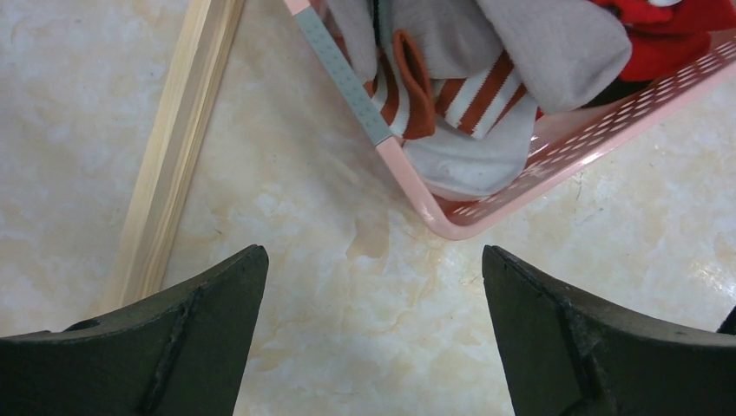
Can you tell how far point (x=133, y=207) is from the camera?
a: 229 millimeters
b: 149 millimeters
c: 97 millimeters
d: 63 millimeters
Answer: a
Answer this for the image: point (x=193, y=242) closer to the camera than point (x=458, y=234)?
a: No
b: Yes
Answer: a
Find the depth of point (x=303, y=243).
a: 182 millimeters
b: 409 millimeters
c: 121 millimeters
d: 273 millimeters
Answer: d
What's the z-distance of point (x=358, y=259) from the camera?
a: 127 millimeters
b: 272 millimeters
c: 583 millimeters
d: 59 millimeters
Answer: b
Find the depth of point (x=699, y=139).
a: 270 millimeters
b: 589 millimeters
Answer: a
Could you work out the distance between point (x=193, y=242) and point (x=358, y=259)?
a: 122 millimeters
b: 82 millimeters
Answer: a
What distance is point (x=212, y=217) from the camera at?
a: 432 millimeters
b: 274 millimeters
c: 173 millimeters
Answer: b
